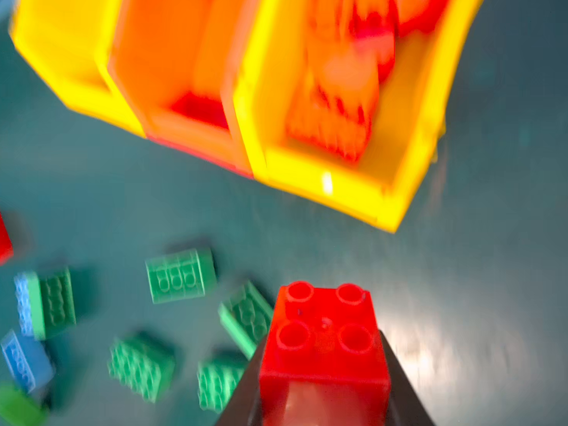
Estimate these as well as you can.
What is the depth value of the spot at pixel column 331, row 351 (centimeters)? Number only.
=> 6.6
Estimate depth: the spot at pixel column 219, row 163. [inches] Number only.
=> 10.5
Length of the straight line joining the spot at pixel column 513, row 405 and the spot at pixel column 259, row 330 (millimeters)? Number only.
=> 203
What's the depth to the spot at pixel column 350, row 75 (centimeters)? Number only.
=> 17.2
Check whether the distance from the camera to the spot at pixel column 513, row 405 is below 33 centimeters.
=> Yes
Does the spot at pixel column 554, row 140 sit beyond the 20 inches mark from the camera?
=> No
